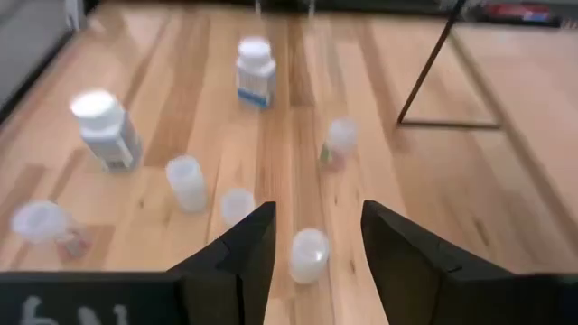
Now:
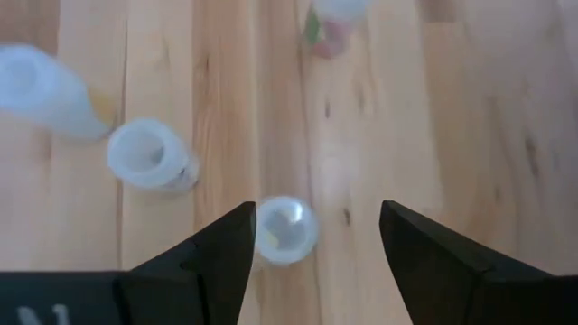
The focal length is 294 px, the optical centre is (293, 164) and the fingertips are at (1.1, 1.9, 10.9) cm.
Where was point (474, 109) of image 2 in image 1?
[433, 203]
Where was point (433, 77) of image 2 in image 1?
[402, 183]
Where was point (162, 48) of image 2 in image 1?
[238, 164]
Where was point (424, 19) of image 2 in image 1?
[393, 151]
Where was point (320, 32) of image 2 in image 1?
[329, 156]
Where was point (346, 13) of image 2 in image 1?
[343, 145]
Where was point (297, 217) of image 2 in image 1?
[318, 257]
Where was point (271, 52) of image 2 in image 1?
[301, 168]
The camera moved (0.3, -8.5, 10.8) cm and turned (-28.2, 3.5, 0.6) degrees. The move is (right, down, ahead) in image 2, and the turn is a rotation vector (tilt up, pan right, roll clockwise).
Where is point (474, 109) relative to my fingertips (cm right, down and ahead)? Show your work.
In image 1: (433, 203)
Lens distortion: small
Without the rotation = (433, 203) rotated by (28.2, -3.5, -0.6) degrees = (418, 53)
Shift in x = 418 − 474 = -56 px
Pixels from centre = 418 − 293 = 125 px
Depth = (focal length × move right − pixels from centre × move ahead) / shift = (294 × 0.3 − 125 × 10.8) / (-56) = (88.2 − 1350) / (-56) = -1261.8 / (-56) = 22.5 cm
Right of the camera = (x − centre x) × depth / focal length = (474 − 293) × 22.5 / 294 = 13.9 cm
Down from the camera = (y − centre y) × depth / focal length = (109 − 164) × 22.5 / 294 = -4.2 cm
Offset = (right, down, depth) − fingertips = (13.9, -4.2, 22.5) − (1.1, 1.9, 10.9) = (12.8, -6.1, 11.6) cm
Between the fingers? no
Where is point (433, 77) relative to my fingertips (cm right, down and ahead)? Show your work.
In image 1: (402, 183)
Lens distortion: small
Without the rotation = (402, 183) rotated by (28.2, -3.5, -0.6) degrees = (390, 30)
Shift in y = 30 − 77 = -47 px
Pixels from centre = 30 − 164 = -134 px
Depth = (focal length × move down − pixels from centre × move ahead) / shift = (294 × (-8.5) − (-134) × 10.8) / (-47) = (-2499 − (-1447.2)) / (-47) = -1051.8 / (-47) = 22.4 cm
Right of the camera = (x − centre x) × depth / focal length = (433 − 293) × 22.4 / 294 = 10.7 cm
Down from the camera = (y − centre y) × depth / focal length = (77 − 164) × 22.4 / 294 = -6.6 cm
Offset = (right, down, depth) − fingertips = (10.7, -6.6, 22.4) − (1.1, 1.9, 10.9) = (9.6, -8.5, 11.5) cm
Between the fingers? no
